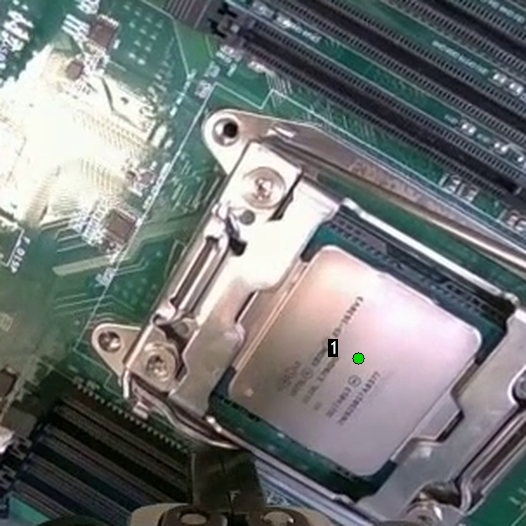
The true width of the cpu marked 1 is 3.9 centimeters.
